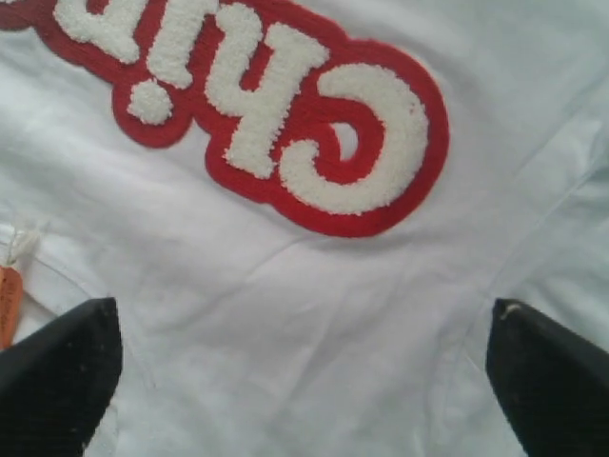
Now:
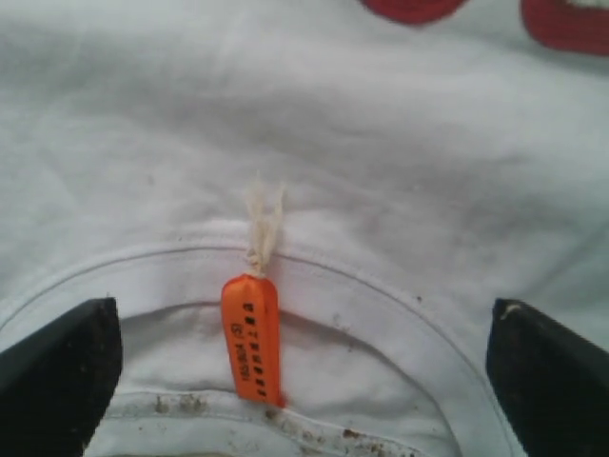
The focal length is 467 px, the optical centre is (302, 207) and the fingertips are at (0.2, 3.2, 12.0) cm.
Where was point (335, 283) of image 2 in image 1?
[64, 285]
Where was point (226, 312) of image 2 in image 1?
out of view
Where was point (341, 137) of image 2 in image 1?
[87, 198]
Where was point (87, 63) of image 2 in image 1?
out of view
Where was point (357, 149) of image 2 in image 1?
[94, 208]
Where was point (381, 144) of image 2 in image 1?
[106, 209]
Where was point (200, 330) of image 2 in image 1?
out of view
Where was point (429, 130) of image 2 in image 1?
[133, 210]
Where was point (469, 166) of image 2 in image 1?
[151, 238]
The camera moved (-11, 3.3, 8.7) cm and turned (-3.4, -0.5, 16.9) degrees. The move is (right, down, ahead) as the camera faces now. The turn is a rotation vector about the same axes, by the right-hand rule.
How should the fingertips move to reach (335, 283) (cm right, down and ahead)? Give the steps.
Same point in image 1: (64, 285)
Lens distortion: small
Without the rotation = (64, 285) rotated by (3.4, 0.5, -16.9) degrees = (100, 321)
Shift in x = 100 - 335 = -235 px
Pixels from centre = 100 - 302 = -202 px
Depth = (focal length · move right - pixels from centre · move ahead) / shift = (467 · (-11) - (-202) · 8.7) / (-235) = (-5137 - (-1757.4)) / (-235) = -3379.6 / (-235) = 14.4 cm
Right of the camera = (x - centre x) · depth / focal length = (335 - 302) · 14.4 / 467 = 1.0 cm
Down from the camera = (y - centre y) · depth / focal length = (283 - 207) · 14.4 / 467 = 2.3 cm
From the fingertips = (right, down, depth) - fingertips = (1.0, 2.3, 14.4) - (0.2, 3.2, 12.0) = (0.8, -0.9, 2.4) cm
Between the fingers? no
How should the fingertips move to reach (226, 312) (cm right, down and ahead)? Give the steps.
Same point in image 1: out of view, so can't triangulate
Depth by eye ≈ 13.3 cm
Right of the camera = (x - centre x) · depth / focal length = (226 - 302) · 13.3 / 467 = -2.2 cm
Down from the camera = (y - centre y) · depth / focal length = (312 - 207) · 13.3 / 467 = 3.0 cm
From the fingertips = (right, down, depth) - fingertips = (-2.2, 3.0, 13.3) - (0.2, 3.2, 12.0) = (-2.4, -0.2, 1.3) cm
Between the fingers? maybe
